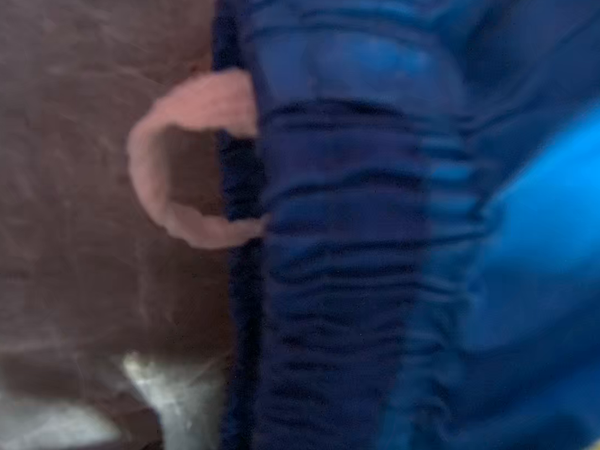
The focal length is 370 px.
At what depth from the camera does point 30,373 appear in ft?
0.262

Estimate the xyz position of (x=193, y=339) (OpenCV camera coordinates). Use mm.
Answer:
(-26, 27, 92)

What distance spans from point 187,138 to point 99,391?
0.057m

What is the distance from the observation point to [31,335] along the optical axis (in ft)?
0.256

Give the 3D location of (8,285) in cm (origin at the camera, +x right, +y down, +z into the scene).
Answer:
(-5.6, 1.1, 7.4)

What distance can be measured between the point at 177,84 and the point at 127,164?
0.018 meters

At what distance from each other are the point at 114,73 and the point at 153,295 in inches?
1.68

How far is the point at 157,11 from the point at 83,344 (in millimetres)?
65

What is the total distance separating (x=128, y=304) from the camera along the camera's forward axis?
8.4 centimetres

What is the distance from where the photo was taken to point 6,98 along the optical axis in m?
0.067

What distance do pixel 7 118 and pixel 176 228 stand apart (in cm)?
3.3

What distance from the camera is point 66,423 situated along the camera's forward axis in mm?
85

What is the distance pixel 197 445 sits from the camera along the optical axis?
10.1cm

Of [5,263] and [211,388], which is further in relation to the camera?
[211,388]

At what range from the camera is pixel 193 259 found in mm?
87

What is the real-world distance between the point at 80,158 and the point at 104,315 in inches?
1.24

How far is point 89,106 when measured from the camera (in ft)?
0.235

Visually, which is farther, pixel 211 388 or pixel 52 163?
pixel 211 388

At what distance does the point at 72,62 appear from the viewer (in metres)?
0.069

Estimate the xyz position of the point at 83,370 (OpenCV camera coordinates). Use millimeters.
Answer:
(-48, 30, 84)
